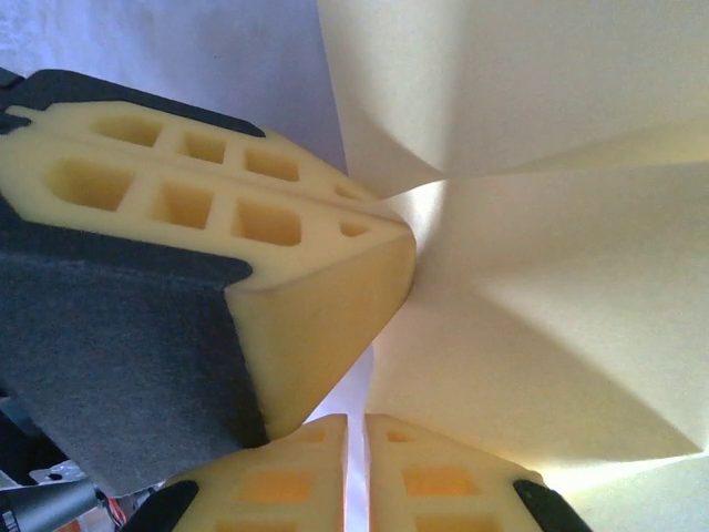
closer to camera (the surface at 435,273 vs the surface at 257,99): The surface at 435,273
closer to camera (the surface at 274,164 vs the surface at 98,47): The surface at 274,164
closer to camera (the surface at 92,215 vs the surface at 48,81): The surface at 92,215
the surface at 475,104 depth from viewpoint: 69 mm
estimated 3D distance, the surface at 98,47 to the surface at 274,164: 133 mm
measured distance the surface at 257,99 to the surface at 435,273: 63 mm
